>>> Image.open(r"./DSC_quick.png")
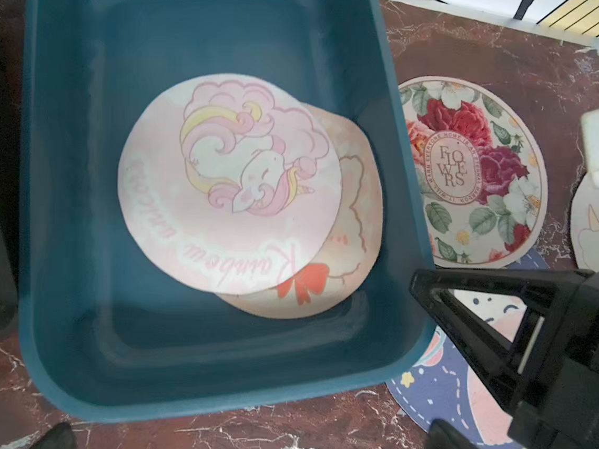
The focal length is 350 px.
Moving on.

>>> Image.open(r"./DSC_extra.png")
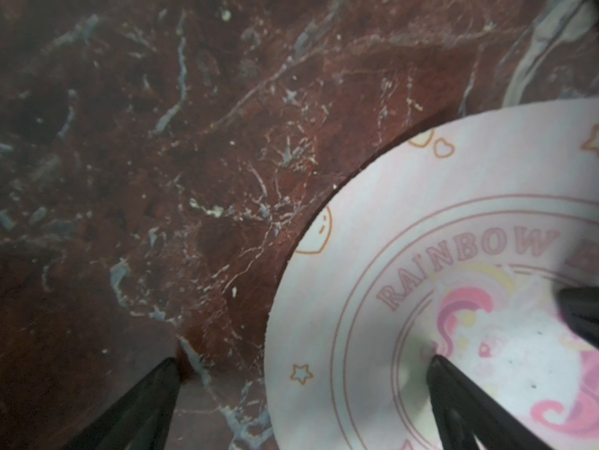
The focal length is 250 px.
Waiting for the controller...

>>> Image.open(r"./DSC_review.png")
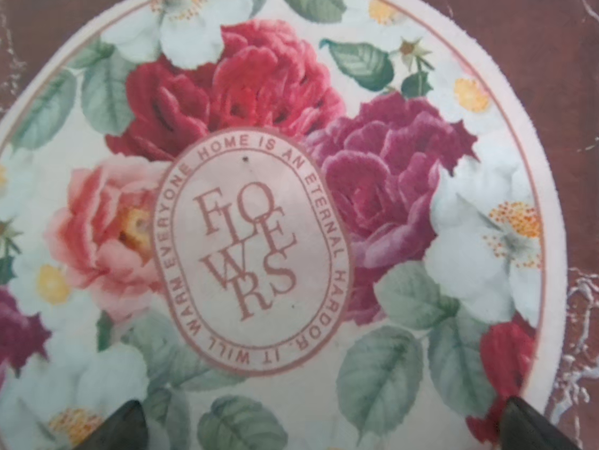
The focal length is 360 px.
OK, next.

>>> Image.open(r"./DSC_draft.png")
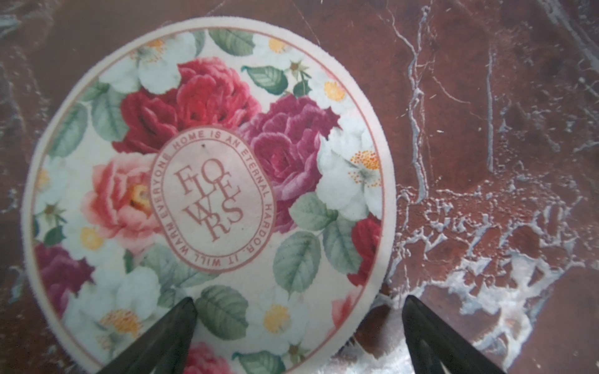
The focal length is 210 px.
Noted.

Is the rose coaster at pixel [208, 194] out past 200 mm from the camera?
no
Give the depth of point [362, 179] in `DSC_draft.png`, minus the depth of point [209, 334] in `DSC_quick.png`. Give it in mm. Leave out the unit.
-147
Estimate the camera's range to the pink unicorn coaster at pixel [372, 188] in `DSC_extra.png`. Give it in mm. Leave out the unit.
86
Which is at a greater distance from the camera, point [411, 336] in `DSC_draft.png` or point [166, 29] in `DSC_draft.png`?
point [166, 29] in `DSC_draft.png`
